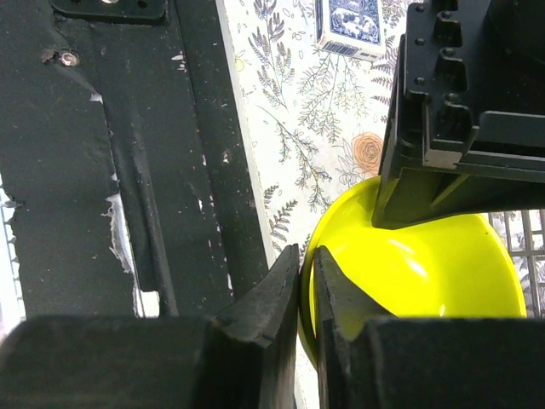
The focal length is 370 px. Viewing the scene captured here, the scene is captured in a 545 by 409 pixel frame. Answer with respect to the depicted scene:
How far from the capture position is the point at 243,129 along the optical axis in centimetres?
29.1

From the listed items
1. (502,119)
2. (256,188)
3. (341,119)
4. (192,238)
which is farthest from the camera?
(341,119)

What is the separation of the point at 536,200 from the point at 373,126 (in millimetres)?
227

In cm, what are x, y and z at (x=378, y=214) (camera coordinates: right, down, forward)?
(5.0, 0.5, 17.1)

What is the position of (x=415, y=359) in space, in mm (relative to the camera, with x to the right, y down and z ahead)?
(12, 13, 30)

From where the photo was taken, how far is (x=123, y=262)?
9.51 inches

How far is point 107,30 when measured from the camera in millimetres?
264

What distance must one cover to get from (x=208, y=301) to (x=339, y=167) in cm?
15.4

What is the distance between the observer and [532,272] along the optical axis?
1.267 feet

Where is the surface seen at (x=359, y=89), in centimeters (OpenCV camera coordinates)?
(8.2, -10.9, 34.1)

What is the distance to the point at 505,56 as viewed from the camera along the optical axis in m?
0.096

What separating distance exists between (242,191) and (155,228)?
6.8 cm

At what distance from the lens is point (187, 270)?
25.7 cm

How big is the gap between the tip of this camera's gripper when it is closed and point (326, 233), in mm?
18

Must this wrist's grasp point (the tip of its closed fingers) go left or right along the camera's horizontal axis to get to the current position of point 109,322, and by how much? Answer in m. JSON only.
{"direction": "left", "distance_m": 0.029}

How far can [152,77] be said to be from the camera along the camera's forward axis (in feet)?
0.887

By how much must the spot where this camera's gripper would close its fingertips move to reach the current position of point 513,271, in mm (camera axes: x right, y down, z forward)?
(102, 12, 17)

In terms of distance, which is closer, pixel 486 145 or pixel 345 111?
pixel 486 145

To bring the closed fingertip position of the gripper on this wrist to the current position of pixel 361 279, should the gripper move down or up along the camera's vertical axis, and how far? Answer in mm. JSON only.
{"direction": "down", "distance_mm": 19}

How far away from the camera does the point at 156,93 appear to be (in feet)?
0.885

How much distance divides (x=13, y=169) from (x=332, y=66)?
254mm

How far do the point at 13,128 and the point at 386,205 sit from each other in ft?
0.724

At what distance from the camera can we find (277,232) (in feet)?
0.943

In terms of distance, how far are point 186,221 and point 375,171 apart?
0.174 m

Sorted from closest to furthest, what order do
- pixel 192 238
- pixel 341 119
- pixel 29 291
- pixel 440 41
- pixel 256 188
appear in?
pixel 440 41, pixel 29 291, pixel 192 238, pixel 256 188, pixel 341 119

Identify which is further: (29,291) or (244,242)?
(244,242)

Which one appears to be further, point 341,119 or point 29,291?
point 341,119
